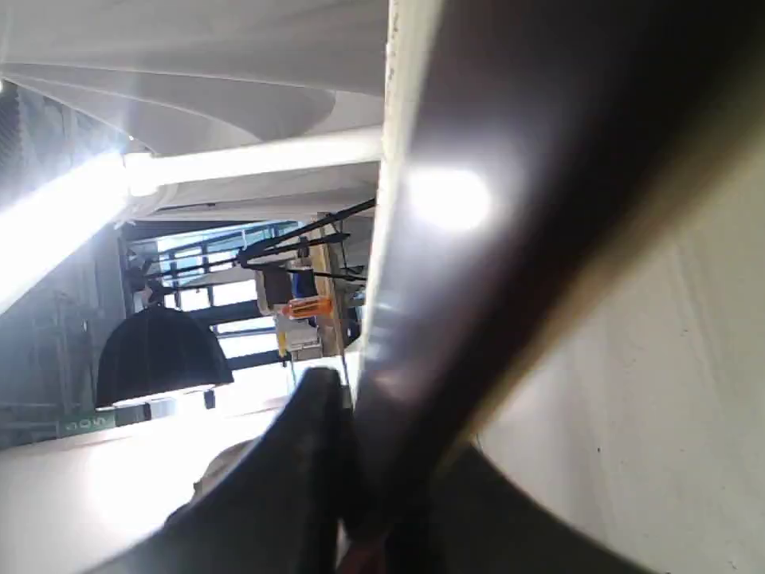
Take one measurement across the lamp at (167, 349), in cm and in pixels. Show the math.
Actual span ≈ 62.6 cm
Opposite edges: (99, 364), (216, 340)
Span in the image = √((216 − 99)² + (364 − 340)²) = 119 px
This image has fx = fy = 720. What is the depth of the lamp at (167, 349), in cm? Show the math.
Distance = focal length × actual span ÷ span in the image = 720 × 62.6 ÷ 119 = 378.8 cm
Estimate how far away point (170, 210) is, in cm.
305.5
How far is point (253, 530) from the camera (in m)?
0.068
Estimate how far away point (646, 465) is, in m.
0.490
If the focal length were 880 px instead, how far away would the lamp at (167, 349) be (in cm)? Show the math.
Distance = focal length × actual span ÷ span in the image = 880 × 62.6 ÷ 119 = 462.9 cm
